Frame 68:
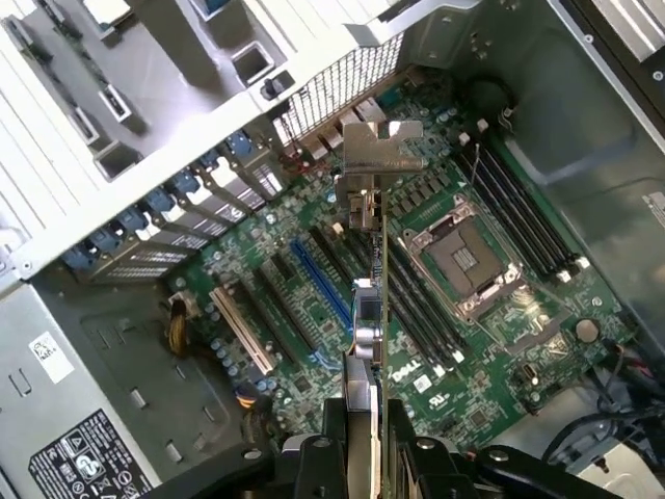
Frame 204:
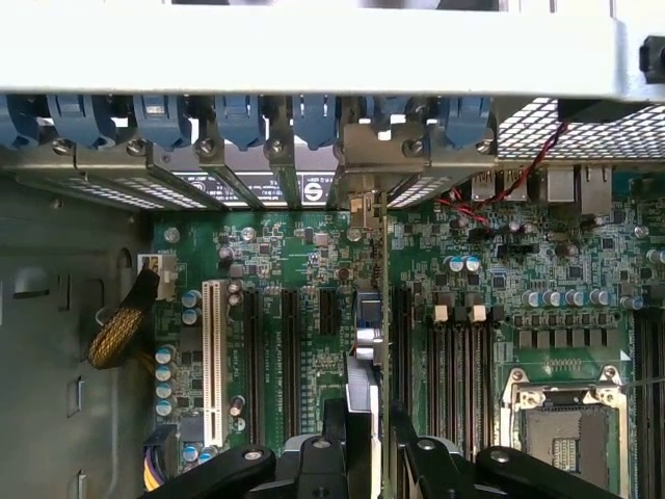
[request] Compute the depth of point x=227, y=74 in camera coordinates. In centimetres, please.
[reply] 7.6 cm
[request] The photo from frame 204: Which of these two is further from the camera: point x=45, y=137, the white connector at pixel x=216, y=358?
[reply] the white connector at pixel x=216, y=358
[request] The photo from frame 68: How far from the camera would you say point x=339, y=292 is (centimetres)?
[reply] 36.5 cm
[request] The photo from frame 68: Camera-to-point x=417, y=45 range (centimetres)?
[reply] 29.5 cm
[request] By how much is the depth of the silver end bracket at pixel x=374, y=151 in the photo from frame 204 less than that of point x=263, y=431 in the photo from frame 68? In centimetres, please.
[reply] 16.9 cm
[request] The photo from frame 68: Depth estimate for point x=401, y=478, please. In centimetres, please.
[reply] 9.7 cm
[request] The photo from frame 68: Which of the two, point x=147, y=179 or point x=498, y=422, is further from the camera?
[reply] point x=498, y=422
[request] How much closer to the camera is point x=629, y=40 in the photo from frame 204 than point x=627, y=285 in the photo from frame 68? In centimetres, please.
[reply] 25.1 cm
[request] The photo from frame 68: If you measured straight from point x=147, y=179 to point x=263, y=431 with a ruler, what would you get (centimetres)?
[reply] 18.7 cm
